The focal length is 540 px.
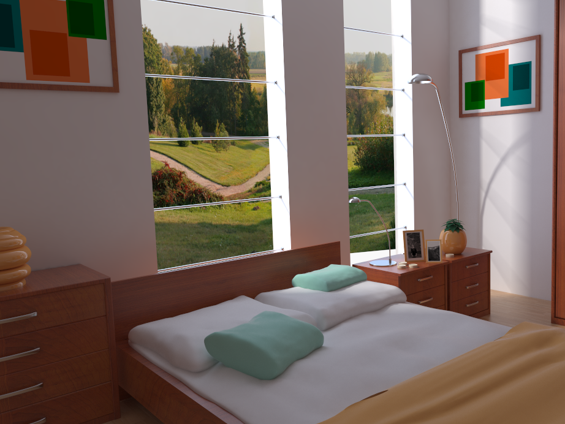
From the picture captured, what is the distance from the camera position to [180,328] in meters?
2.30

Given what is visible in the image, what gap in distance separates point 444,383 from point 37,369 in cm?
155

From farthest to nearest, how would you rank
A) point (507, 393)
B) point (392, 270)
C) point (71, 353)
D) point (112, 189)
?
point (392, 270), point (112, 189), point (71, 353), point (507, 393)

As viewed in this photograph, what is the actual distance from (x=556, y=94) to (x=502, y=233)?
1.23m

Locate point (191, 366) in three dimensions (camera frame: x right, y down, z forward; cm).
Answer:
(-34, 58, 205)

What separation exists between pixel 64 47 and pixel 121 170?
62 centimetres

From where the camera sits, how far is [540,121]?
3733 millimetres

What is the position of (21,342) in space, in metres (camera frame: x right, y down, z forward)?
(-1.00, 0.50, 2.12)

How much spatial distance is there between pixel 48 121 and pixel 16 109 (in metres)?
0.14

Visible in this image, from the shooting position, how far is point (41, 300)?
2.15m

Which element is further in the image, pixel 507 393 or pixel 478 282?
pixel 478 282

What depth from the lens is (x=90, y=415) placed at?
7.55 ft

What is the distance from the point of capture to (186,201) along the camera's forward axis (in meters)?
5.24

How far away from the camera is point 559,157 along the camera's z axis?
3.20 meters

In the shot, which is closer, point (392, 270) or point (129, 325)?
point (129, 325)

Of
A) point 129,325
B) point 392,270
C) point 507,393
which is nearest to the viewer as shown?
point 507,393

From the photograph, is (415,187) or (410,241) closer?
(410,241)

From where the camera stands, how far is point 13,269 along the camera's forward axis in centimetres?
217

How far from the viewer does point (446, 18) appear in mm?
4204

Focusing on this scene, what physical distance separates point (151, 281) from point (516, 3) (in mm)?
3129

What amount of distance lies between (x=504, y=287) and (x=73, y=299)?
10.3ft

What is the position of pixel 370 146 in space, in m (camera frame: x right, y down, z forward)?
(0.97, -0.72, 5.97)

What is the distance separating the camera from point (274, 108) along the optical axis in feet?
11.2
